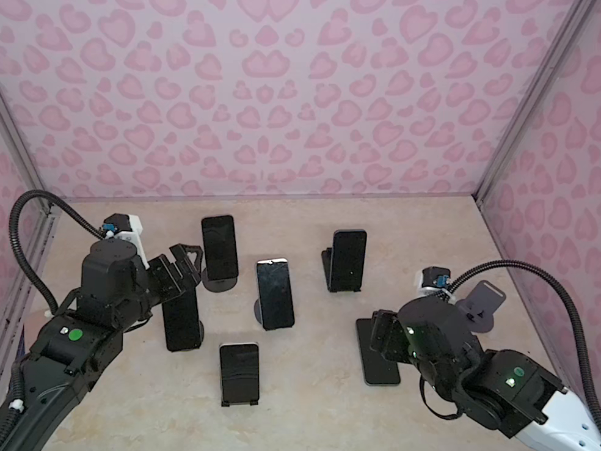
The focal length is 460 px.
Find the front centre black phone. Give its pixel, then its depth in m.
(237, 384), 0.839 m
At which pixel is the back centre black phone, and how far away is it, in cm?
(218, 230), 97.0 cm
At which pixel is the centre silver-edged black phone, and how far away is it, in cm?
(276, 300), 95.8 cm
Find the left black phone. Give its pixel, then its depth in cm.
(181, 318), 90.9 cm
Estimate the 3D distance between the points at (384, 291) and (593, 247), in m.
0.409
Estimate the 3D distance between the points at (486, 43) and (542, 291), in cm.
56.8
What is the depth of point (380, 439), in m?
0.842
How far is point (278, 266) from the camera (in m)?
0.958
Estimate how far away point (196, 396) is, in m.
0.890
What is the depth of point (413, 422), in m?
0.864
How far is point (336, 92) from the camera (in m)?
1.037
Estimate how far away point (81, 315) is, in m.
0.565
